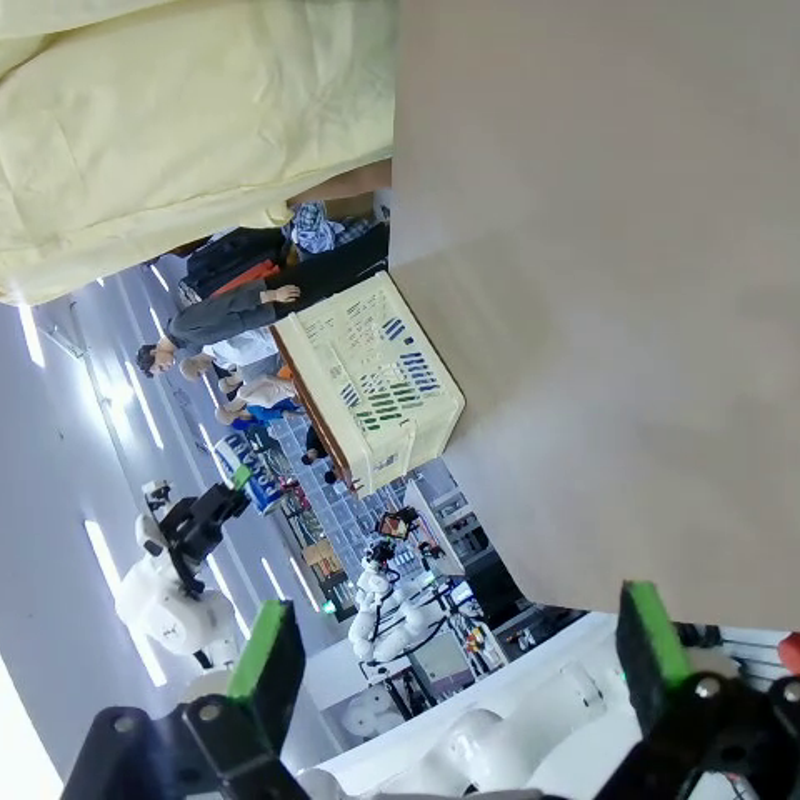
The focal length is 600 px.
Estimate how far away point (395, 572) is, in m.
4.181
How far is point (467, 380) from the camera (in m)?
0.852
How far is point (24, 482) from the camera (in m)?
2.900
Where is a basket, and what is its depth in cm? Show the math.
Position in the image: (385, 399)
Edges: (312, 414), (430, 348)
Size in pixels = √((430 − 312)² + (414 − 348)²) = 135 px
True size ≈ 20.4 cm
Depth = focal length × true size / size in pixels = 600 × 20.4 / 135 = 90.7 cm
